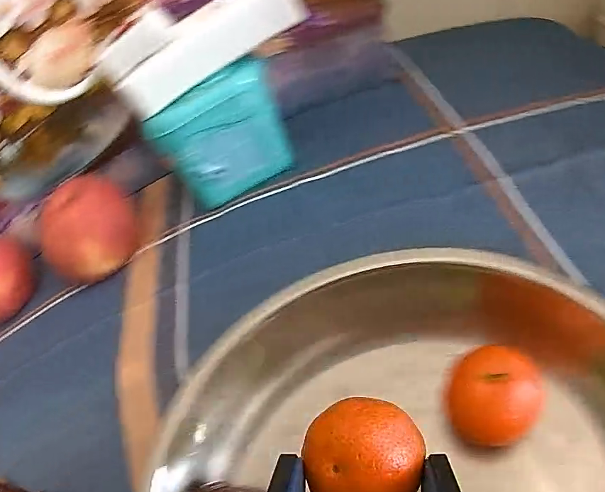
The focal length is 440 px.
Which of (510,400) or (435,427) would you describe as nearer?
(510,400)

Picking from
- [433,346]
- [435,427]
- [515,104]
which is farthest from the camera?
[515,104]

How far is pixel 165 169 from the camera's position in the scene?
351 millimetres

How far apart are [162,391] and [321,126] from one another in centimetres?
21.3

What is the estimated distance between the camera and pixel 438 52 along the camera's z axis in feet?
1.142

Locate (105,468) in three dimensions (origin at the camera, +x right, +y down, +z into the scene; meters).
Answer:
(-0.111, 0.111, 0.195)

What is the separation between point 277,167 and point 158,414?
0.567 feet

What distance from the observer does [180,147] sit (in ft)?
0.835

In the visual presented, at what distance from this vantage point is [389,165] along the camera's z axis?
0.264 m

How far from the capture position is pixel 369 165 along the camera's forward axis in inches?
10.58

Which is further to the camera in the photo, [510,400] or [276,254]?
[276,254]

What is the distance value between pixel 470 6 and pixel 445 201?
267 millimetres

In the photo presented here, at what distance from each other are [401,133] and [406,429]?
0.731 feet

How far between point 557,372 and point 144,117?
255 millimetres

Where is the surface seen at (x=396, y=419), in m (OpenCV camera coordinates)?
(0.024, 0.044, 0.103)

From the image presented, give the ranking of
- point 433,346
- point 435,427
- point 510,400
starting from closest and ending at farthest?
point 510,400 < point 435,427 < point 433,346

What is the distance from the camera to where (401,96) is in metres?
0.313

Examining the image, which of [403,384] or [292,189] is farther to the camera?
[292,189]

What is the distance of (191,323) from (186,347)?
1.5 centimetres

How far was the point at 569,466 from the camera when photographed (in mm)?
127

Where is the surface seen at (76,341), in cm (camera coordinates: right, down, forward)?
(-15.4, 5.5, 26.1)

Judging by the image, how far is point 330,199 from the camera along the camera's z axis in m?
0.259

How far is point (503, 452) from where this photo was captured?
0.463 ft
